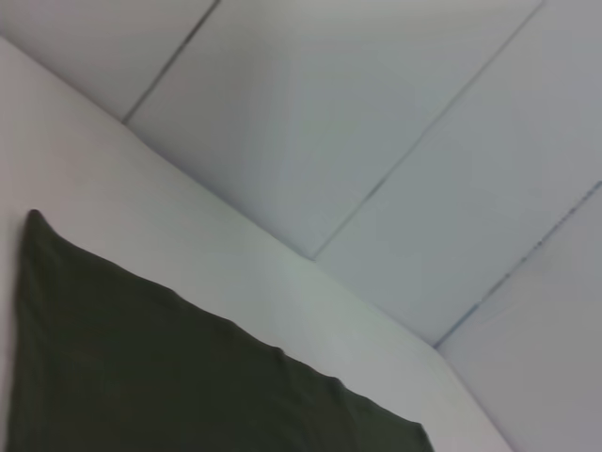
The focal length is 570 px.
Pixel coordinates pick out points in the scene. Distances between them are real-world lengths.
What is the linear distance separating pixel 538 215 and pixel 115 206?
2.703 feet

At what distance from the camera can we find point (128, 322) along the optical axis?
41.3 cm

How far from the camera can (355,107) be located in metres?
0.90

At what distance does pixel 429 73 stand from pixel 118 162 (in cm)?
50.1

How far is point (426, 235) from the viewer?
1.04 meters

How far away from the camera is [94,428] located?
304mm

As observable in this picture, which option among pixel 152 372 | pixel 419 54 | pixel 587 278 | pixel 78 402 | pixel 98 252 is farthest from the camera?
pixel 587 278

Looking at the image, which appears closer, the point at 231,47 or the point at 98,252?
the point at 98,252

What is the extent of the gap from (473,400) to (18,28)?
94.2cm

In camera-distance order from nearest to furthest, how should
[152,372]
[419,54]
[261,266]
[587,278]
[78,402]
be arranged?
[78,402], [152,372], [261,266], [419,54], [587,278]

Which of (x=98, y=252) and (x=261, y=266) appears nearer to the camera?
(x=98, y=252)

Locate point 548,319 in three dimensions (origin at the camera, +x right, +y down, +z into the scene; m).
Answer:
(0.457, 0.162, 1.041)

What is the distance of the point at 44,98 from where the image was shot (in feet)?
2.25

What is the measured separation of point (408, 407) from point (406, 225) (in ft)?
1.22

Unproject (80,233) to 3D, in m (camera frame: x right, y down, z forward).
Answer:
(-0.177, 0.003, 0.476)

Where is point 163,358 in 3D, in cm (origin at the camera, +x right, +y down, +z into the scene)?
(-9.3, 9.2, 40.9)

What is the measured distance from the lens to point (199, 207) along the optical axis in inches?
31.01

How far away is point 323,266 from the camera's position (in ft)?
3.31

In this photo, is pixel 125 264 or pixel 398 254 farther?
pixel 398 254

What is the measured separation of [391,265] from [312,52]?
0.41 meters

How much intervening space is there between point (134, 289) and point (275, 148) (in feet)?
1.61

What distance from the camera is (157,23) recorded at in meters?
0.80

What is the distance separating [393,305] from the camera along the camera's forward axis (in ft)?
3.60
